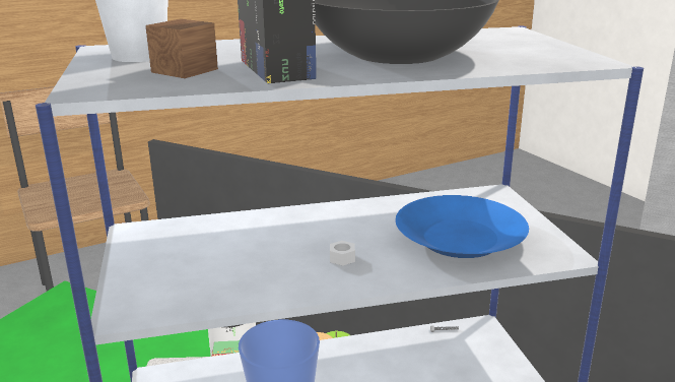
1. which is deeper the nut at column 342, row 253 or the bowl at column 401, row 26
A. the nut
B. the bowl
A
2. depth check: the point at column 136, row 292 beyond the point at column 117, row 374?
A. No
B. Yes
A
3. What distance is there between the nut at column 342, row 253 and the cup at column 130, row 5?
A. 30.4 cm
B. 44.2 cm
A
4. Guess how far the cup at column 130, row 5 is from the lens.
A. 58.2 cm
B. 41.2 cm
A
